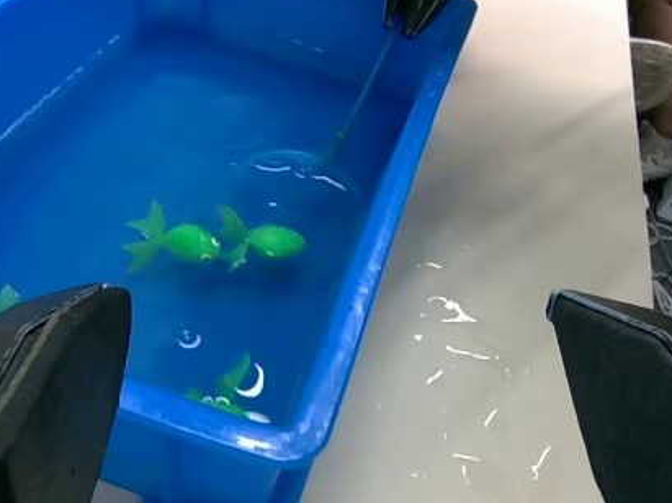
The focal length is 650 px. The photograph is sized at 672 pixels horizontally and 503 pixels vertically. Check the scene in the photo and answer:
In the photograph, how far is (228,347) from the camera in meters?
0.246

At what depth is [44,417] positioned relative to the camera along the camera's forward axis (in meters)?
0.064

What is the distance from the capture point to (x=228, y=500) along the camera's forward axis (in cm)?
18.1

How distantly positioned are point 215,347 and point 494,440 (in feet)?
0.386

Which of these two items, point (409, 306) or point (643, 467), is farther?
point (409, 306)

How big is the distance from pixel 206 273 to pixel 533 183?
22.1cm

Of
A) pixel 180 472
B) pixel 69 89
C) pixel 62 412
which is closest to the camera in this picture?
pixel 62 412

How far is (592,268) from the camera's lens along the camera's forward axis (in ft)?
1.145

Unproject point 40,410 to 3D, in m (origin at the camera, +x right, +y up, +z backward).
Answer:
(-0.030, -0.016, -0.063)

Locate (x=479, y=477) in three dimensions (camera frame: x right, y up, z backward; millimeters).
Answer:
(54, -86, -245)

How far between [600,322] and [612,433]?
1.4 cm

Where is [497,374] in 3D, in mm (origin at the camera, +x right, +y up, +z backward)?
(70, -54, -281)

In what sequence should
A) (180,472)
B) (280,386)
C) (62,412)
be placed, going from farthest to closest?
(280,386) > (180,472) > (62,412)

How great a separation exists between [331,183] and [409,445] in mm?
139

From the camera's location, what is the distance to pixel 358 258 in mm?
203

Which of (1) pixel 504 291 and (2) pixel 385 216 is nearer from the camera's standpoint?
(2) pixel 385 216

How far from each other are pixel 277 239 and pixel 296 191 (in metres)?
0.056

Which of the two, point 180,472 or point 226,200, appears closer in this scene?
point 180,472

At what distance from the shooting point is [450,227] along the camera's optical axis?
345mm

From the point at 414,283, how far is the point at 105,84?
0.196m

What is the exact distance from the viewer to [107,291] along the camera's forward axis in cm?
8.8

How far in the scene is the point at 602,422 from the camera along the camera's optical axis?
0.283 ft

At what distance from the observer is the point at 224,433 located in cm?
14.9
